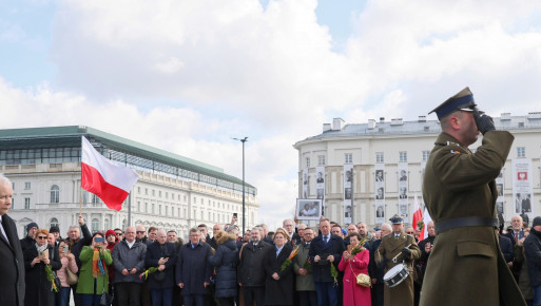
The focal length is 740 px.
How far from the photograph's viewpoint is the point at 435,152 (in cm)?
423

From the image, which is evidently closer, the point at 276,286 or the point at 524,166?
the point at 276,286

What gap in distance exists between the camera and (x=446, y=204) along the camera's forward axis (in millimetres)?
4181

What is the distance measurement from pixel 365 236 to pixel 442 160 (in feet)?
34.6

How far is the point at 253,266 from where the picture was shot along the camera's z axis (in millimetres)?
14894

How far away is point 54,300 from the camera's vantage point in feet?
49.7

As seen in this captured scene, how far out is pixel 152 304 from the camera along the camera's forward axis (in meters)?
15.9

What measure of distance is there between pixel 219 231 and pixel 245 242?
653 mm

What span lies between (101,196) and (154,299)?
2422 mm

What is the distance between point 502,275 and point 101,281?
12533 mm

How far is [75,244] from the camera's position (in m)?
16.1

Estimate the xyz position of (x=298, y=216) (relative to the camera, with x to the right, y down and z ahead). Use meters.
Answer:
(1.08, 2.41, 27.67)

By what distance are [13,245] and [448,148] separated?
3.62 m

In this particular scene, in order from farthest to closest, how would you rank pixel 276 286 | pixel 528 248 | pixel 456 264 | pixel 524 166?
pixel 524 166 → pixel 276 286 → pixel 528 248 → pixel 456 264

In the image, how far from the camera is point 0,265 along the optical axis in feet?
18.8

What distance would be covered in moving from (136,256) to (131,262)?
16 centimetres

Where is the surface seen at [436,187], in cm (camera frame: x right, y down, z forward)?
(96, 20, 419)

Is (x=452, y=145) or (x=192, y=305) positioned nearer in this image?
(x=452, y=145)

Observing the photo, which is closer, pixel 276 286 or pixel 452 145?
pixel 452 145

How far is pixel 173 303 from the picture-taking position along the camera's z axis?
15886 millimetres

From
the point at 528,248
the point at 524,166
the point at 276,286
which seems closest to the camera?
the point at 528,248

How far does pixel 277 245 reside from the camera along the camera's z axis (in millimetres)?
15070

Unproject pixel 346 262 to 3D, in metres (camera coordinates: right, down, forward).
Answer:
(1.42, 2.04, 13.56)
